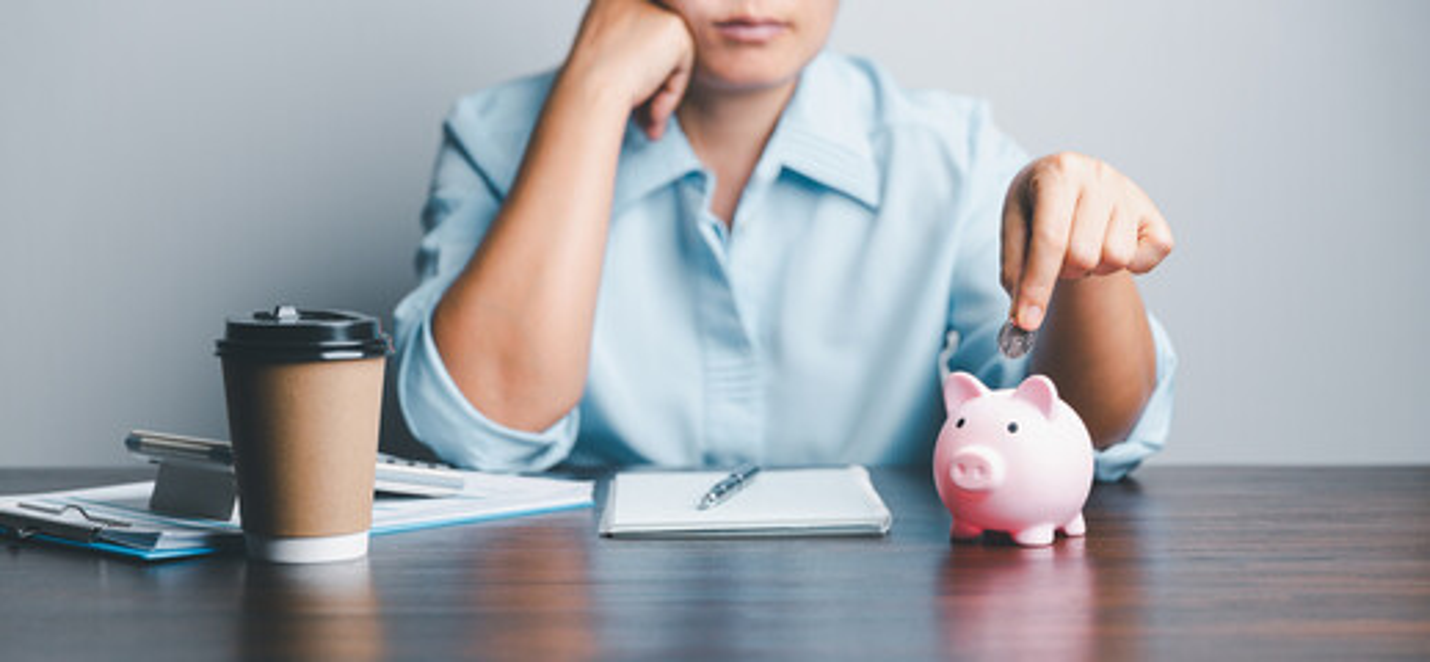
The shirt cuff at pixel 465,420 appears at a camera distance of 58.1 in.
Checking the black plastic lid against the notebook, the one with less depth is the black plastic lid.
The estimated depth of the pink piggy bank from the camera is 41.8 in.
The span of the black plastic lid along its longest direction is 3.4 in.
Width-wise, the pink piggy bank comes in at 3.3 in.
Measured across, the paper coffee cup comes to 2.9 in.
